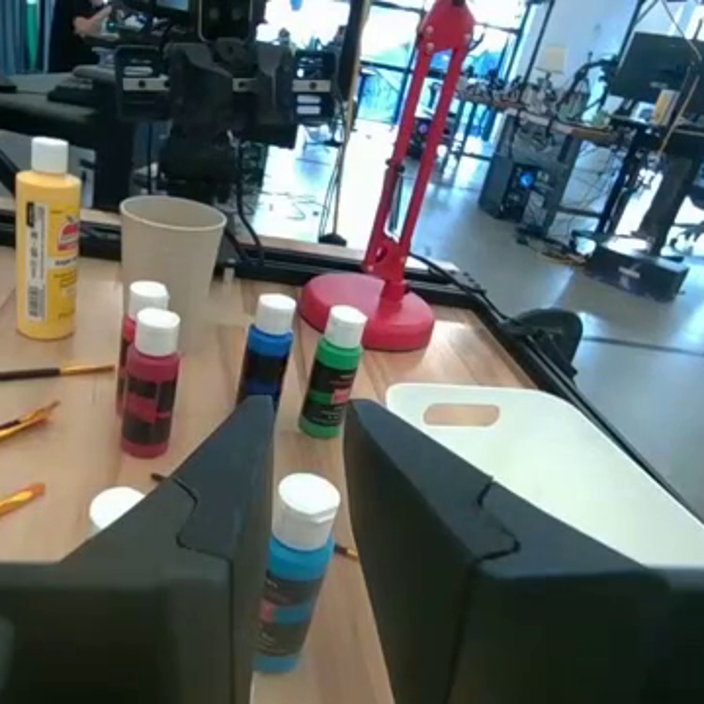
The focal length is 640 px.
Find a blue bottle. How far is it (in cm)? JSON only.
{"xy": [306, 511], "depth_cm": 26.1}
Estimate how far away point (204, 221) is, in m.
0.546
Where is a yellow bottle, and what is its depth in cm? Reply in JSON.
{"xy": [49, 188], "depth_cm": 48.0}
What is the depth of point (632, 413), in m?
2.516
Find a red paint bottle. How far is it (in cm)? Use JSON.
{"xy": [153, 360], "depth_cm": 39.5}
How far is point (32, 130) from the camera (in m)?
1.219
